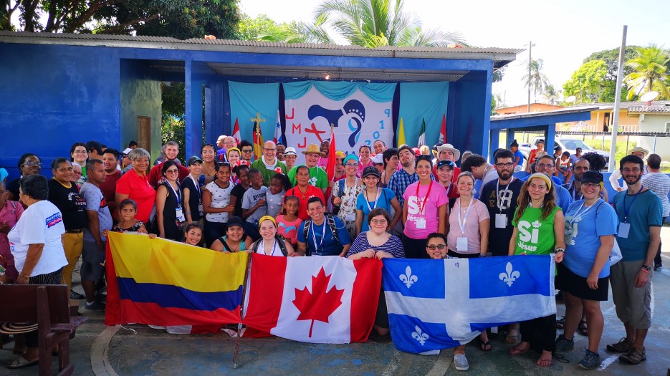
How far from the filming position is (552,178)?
5.43 metres

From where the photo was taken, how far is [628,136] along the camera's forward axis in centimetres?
1606

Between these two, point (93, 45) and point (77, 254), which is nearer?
point (77, 254)

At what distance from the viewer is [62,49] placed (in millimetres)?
9156

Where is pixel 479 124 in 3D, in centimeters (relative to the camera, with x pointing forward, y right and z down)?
(1006, 306, -136)

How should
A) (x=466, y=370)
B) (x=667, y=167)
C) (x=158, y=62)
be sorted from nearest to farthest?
(x=466, y=370), (x=158, y=62), (x=667, y=167)

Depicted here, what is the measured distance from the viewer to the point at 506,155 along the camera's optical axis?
15.4 ft

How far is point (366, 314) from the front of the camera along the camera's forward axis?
4492 mm

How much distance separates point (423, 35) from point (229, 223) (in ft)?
51.6

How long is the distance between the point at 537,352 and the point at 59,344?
4.00 metres

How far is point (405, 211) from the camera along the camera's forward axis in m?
5.09

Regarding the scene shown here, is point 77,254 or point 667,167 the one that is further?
point 667,167

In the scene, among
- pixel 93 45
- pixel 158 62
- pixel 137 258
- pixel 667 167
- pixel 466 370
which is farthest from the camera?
pixel 667 167

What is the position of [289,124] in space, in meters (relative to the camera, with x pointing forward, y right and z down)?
(11.59, -1.12, -1.56)

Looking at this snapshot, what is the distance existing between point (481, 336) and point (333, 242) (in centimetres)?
170

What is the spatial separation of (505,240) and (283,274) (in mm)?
2158

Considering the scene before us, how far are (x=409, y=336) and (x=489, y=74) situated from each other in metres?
6.76

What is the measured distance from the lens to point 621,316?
430cm

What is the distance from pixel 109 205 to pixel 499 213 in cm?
417

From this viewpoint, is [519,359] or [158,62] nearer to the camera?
[519,359]

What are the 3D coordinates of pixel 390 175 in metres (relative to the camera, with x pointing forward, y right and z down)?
(5.97, 0.70, -0.15)

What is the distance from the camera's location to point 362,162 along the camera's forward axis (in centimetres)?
716

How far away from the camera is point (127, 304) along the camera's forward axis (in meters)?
4.69
